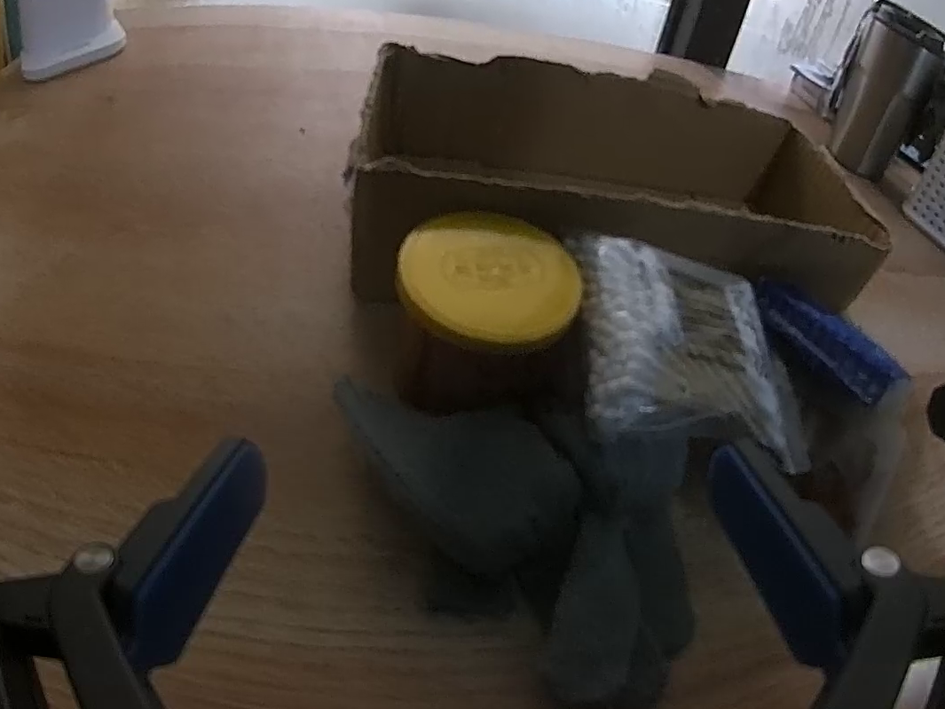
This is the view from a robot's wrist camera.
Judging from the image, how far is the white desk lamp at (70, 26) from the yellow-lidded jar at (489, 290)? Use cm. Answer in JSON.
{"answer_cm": 46.5}

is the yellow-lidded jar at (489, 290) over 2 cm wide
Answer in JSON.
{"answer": true}

